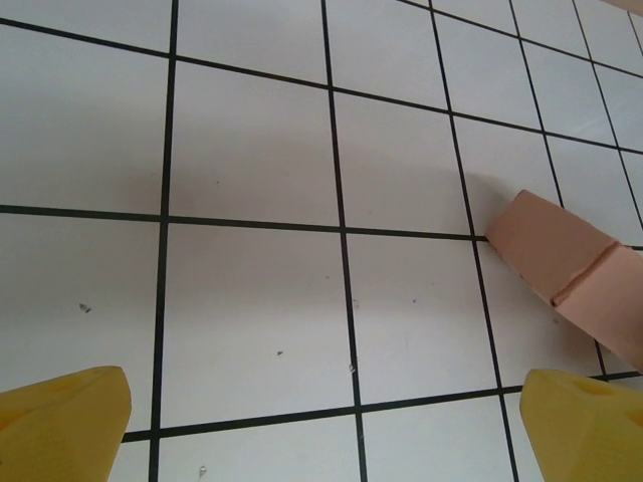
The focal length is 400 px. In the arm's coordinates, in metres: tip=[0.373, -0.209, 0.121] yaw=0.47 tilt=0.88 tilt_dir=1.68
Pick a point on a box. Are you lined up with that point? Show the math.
Box: at (588, 275)
Where the gripper would land if it went straight down: (232, 386)
Offset right in the image ≈ 0.160 m
Offset up in the image ≈ 0.053 m
Image right, in the arm's axes = (cos(yaw), sin(yaw)) = (cos(0.47), sin(0.47)) = (0.892, 0.453)
Image up, in the arm's axes = (-sin(yaw), cos(yaw)) = (-0.453, 0.892)
Move = offset right * image right + offset up * image up = 0.160 * (0.892, 0.453) + 0.053 * (-0.453, 0.892) = (0.119, 0.120) m
Goal = tip + move = (0.373, -0.209) + (0.119, 0.120) = (0.492, -0.089) m
Length of the move = sqrt(0.119^2 + 0.120^2) = 0.169 m
Lined up (within 0.02 m)? 0.169 >= 0.02, so no
